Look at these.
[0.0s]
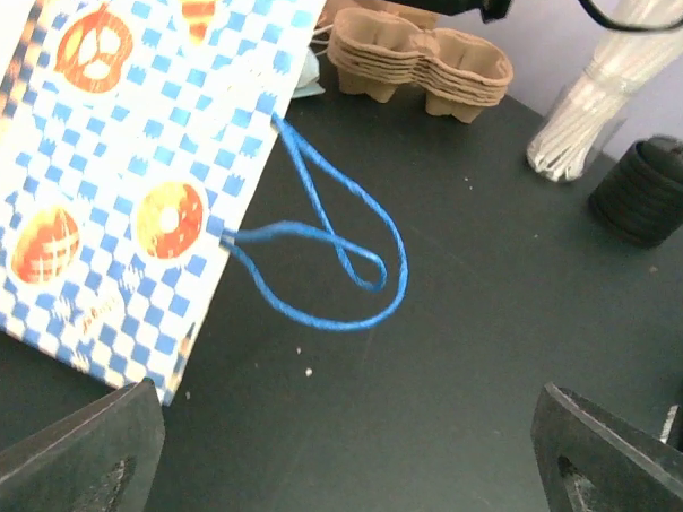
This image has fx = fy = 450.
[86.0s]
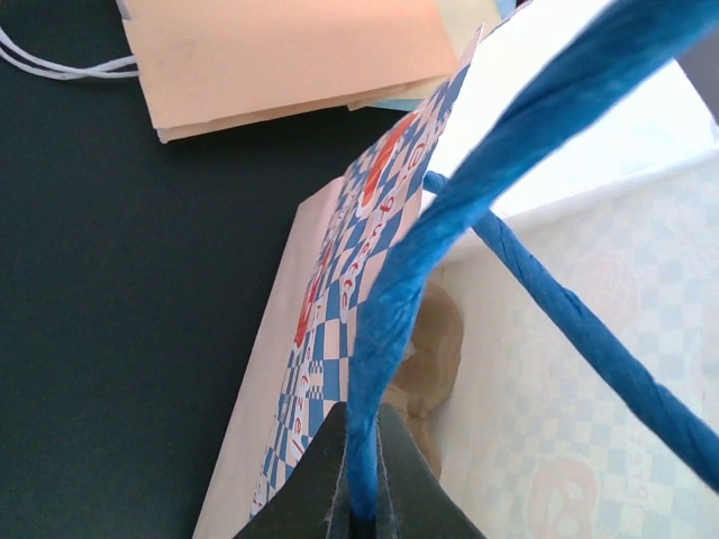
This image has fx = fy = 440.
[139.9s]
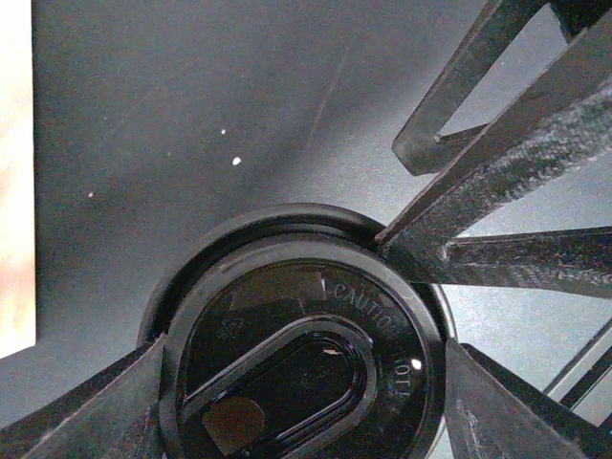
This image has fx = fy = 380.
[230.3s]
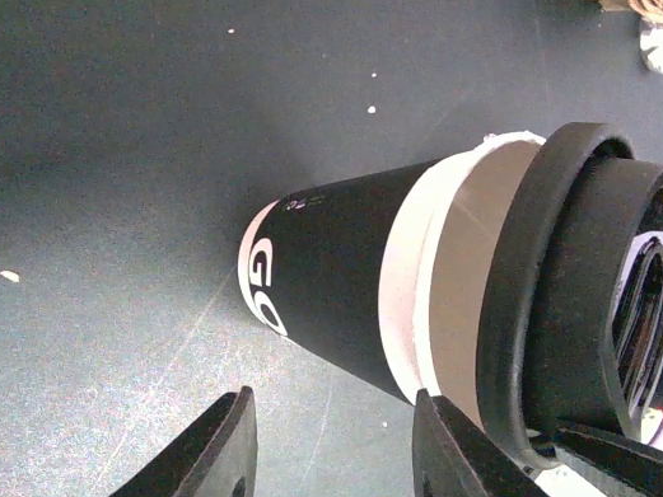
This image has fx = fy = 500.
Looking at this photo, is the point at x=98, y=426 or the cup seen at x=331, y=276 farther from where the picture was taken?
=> the point at x=98, y=426
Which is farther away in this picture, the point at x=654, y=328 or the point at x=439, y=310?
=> the point at x=654, y=328
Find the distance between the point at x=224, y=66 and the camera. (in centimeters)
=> 19.6 cm
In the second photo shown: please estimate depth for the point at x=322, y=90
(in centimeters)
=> 36.4 cm
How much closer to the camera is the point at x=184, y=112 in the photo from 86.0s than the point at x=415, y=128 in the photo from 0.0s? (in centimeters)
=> 18.9 cm
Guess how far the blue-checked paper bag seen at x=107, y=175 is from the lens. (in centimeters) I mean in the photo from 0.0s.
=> 24.9 cm
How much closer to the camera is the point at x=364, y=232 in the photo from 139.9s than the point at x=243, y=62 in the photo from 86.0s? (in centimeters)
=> 24.9 cm
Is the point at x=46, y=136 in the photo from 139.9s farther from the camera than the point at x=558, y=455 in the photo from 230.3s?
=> yep
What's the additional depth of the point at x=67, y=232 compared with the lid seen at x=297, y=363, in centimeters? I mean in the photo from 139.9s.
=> 10.8 cm
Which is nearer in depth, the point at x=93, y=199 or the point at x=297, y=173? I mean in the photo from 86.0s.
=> the point at x=93, y=199
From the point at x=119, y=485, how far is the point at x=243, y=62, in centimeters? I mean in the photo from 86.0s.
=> 32.5 cm
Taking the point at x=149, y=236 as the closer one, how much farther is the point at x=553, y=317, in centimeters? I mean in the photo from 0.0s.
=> 13.7 cm
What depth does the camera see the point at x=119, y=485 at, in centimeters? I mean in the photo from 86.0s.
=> 29.1 cm
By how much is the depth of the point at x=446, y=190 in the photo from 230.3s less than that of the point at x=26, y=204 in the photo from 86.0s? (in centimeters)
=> 18.9 cm
